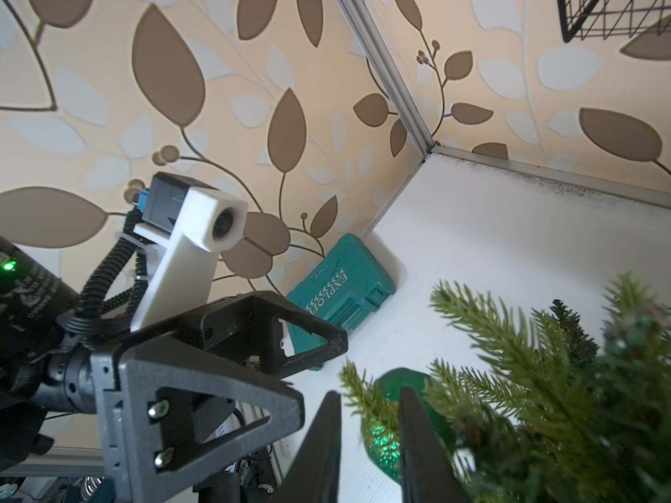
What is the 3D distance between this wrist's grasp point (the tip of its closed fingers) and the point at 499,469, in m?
0.04

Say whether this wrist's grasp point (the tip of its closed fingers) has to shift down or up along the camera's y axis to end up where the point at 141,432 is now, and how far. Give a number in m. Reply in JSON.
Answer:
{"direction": "down", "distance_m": 0.027}

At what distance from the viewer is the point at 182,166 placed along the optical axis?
546 mm

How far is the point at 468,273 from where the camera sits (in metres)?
0.48

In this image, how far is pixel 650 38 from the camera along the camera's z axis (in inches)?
10.04

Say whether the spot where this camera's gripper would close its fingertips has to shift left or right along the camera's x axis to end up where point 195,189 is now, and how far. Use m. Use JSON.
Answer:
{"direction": "left", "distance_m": 0.088}

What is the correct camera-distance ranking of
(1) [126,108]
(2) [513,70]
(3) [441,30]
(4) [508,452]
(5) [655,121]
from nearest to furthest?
1. (4) [508,452]
2. (5) [655,121]
3. (2) [513,70]
4. (3) [441,30]
5. (1) [126,108]

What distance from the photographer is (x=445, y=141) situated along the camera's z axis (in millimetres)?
678

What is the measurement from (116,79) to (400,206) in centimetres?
55.6

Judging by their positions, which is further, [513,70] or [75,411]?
[513,70]

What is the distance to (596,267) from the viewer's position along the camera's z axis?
0.36m

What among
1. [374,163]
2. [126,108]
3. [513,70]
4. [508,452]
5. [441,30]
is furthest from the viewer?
[374,163]

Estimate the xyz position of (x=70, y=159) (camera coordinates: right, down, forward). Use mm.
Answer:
(-405, -134, 478)

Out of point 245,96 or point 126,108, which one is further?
point 245,96

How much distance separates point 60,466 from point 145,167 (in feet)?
1.94

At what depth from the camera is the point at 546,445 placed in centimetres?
8.5

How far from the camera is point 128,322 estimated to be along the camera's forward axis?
0.17 m

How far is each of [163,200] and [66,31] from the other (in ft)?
1.46

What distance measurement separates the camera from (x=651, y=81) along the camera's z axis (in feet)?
0.90

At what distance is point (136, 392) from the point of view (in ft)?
0.44

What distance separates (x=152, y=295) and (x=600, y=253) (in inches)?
20.52

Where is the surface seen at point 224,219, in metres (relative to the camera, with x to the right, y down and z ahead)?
(-0.065, -0.018, 0.175)

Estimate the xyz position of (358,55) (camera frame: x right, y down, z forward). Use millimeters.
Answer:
(53, -396, 600)

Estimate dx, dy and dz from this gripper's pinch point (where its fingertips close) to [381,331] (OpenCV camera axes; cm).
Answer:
(8.3, 9.6, 45.1)

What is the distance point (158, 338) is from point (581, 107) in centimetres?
53.1

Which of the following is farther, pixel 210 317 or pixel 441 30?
pixel 441 30

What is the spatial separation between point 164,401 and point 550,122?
22.10 inches
